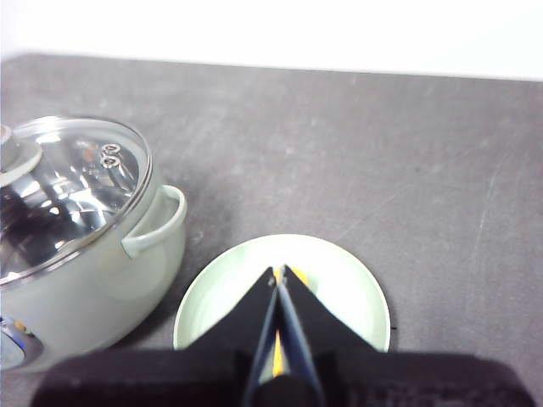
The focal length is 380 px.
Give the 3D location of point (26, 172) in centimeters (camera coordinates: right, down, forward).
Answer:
(-21.1, -2.5, 32.2)

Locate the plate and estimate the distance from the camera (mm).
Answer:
(339, 271), 403 mm

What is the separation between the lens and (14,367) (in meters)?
0.310

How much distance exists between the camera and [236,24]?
778mm

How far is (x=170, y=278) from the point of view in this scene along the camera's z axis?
38.9 centimetres

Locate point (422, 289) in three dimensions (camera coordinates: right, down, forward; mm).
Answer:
(148, 89, 392)

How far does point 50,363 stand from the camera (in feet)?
1.077

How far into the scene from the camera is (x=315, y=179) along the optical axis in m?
0.535

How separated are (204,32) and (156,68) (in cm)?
14.0

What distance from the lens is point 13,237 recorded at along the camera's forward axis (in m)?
0.417

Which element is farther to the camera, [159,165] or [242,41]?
[242,41]

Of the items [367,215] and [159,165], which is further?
[159,165]

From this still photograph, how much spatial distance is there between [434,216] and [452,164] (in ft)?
0.356

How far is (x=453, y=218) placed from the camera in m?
0.456

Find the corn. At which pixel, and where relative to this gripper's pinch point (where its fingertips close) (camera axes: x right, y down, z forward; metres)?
(277, 351), offset (0.000, 0.019, -0.020)

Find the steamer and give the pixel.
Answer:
(69, 255)

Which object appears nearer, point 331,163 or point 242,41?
point 331,163

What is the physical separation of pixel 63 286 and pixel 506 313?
0.389 metres

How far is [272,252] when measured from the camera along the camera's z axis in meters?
0.428

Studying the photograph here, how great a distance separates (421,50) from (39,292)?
2.251 ft
